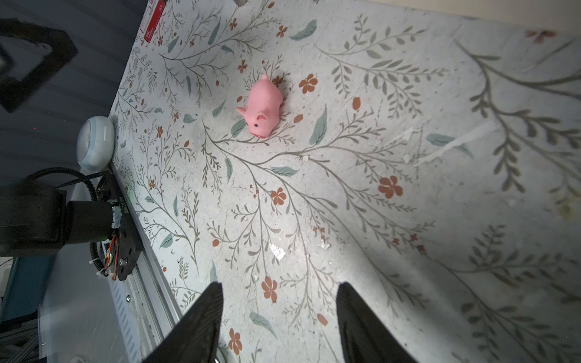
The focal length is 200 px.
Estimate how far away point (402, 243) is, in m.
0.126
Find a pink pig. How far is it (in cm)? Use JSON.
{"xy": [265, 97], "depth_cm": 17.3}
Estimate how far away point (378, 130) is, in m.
0.142
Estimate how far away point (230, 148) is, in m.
0.224
